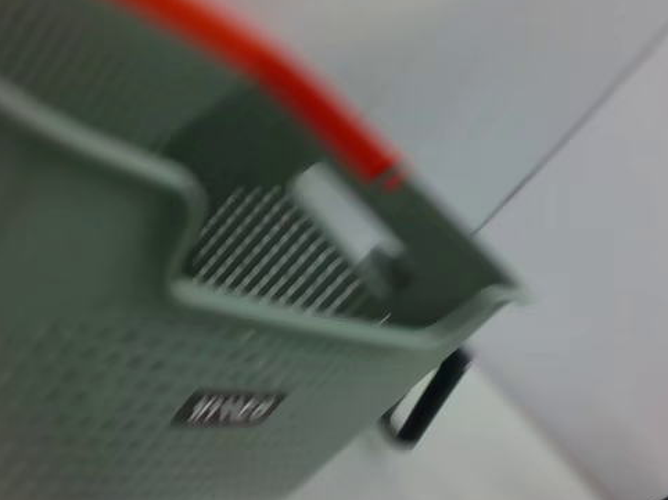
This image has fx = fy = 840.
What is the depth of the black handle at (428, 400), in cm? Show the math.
Real size ≈ 8.4 cm
Edges: (390, 439), (470, 359)
Size in the image = √((470 - 390)² + (439 - 359)²) = 113 px
Distance from the camera = focal length × real size / size in the image = 840 × 8.4 / 113 = 62.4 cm
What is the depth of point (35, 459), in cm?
29.1
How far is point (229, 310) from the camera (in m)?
0.267
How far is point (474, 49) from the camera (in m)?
0.711
